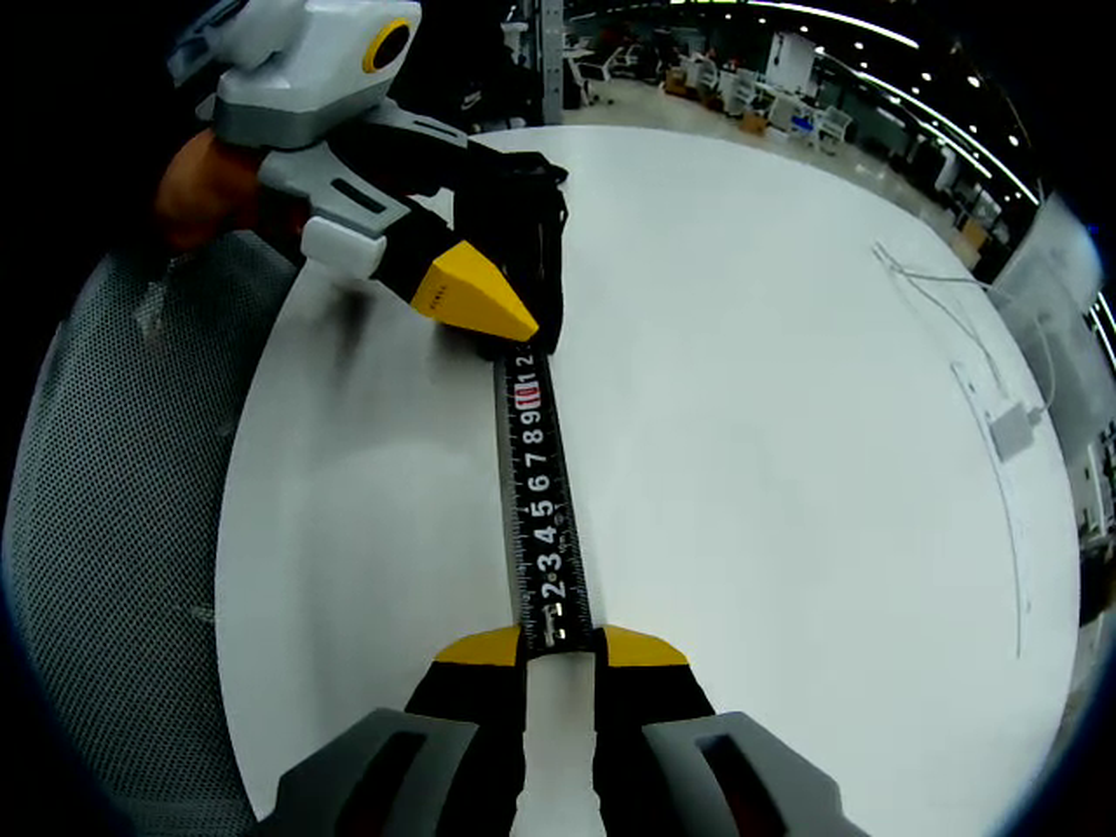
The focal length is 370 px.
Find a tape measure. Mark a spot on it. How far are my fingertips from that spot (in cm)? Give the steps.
Where the fingertips would meet: pixel (572, 613), depth ≈ 12.5 cm
Tape measure: pixel (544, 548), depth ≈ 11.5 cm
Forward = object depth − fingertip depth = 11.5 − 12.5 = -1.0 cm
Right of the fingertips ≈ -0.9 cm
Down from the fingertips ≈ -2.8 cm
Distance = √(forward² + right² + down²) = √((-1.0)² + (-0.9)² + (-2.8)²) = 3.1 cm
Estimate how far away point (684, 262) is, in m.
0.204
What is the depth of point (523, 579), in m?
0.112
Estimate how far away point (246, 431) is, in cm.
16.2
